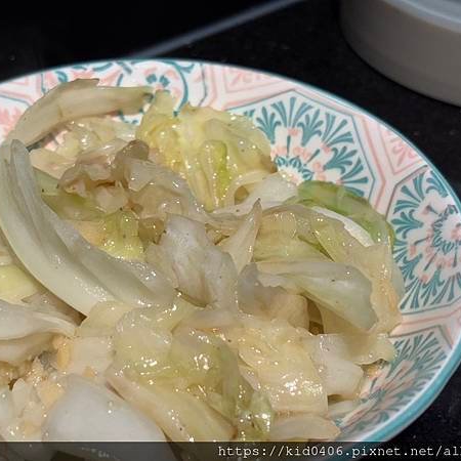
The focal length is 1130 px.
> From where this photo was taken, how far away is the shredded cabbage @ (142,281)? [inches]
13.7 in.
> From the camera, how far is the green cabbage piece @ (189,368)? [inches]
13.0 in.
> What's the depth to the spot at pixel (98,170)? [inches]
15.2 in.
